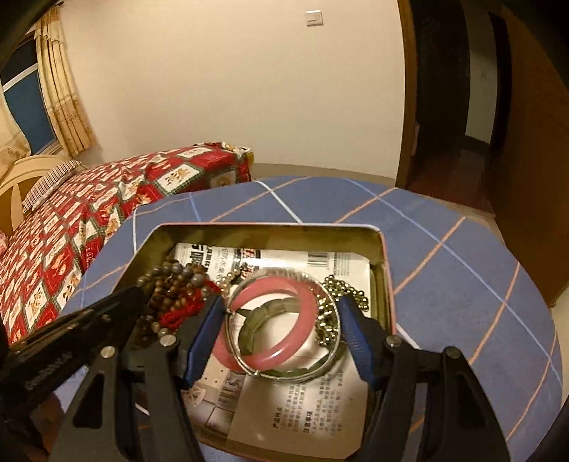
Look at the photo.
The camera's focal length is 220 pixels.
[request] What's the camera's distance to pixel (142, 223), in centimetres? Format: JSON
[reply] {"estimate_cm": 25.0}
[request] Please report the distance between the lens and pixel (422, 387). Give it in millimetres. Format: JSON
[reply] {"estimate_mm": 92}
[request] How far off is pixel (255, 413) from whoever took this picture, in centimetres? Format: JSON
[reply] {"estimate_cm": 9.8}
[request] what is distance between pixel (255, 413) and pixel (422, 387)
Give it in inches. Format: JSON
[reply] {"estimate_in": 4.3}
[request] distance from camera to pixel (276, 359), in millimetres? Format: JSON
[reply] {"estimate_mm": 103}
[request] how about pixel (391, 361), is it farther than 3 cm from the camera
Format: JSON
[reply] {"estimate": true}
